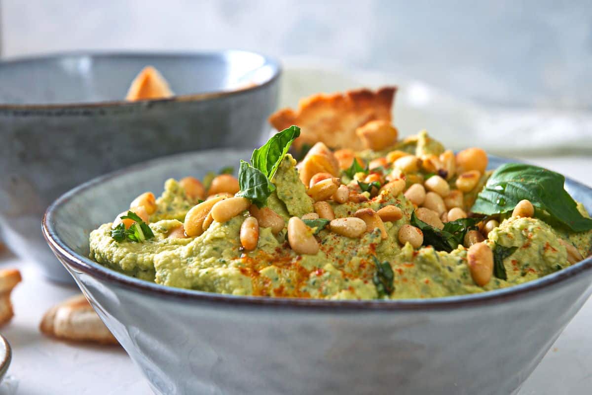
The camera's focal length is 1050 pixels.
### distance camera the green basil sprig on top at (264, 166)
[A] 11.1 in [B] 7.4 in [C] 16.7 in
A

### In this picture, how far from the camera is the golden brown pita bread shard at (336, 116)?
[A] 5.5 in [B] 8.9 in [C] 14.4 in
C

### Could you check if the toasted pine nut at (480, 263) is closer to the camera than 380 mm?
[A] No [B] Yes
B

